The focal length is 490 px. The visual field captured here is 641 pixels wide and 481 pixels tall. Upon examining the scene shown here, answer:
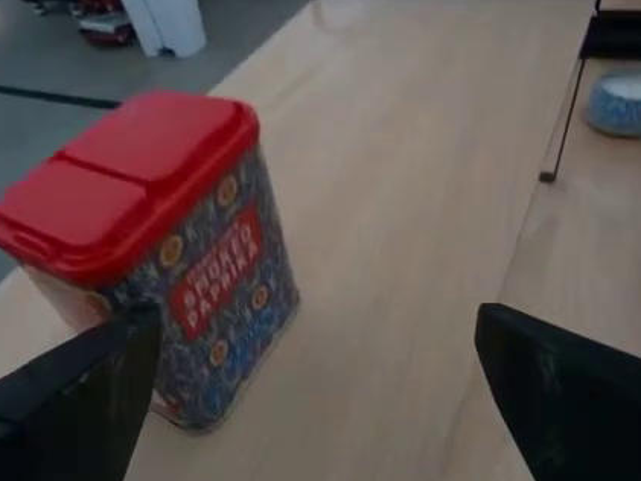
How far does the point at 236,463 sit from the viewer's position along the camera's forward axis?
0.470ft

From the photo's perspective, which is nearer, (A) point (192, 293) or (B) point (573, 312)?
(A) point (192, 293)

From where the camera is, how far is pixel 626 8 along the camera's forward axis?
23.71 inches

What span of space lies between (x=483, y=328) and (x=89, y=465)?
0.266 ft

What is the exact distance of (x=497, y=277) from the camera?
182 mm

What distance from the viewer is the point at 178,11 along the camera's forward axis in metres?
2.47

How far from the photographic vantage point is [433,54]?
0.31m

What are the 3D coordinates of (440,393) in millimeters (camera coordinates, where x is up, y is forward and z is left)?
(-47, 153, -36)

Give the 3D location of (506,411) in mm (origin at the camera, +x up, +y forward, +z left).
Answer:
(-33, 99, -36)

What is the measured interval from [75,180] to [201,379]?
0.06 m

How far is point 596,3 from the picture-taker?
326 mm

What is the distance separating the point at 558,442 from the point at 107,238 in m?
0.09

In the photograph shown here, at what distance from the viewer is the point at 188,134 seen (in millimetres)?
118

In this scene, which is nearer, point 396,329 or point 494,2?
point 396,329

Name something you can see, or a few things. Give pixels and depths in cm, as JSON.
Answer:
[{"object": "red lid", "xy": [128, 160], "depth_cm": 11.2}]

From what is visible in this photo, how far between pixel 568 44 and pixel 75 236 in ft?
0.97

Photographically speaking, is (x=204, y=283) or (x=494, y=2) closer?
(x=204, y=283)

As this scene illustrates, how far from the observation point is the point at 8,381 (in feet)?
0.21
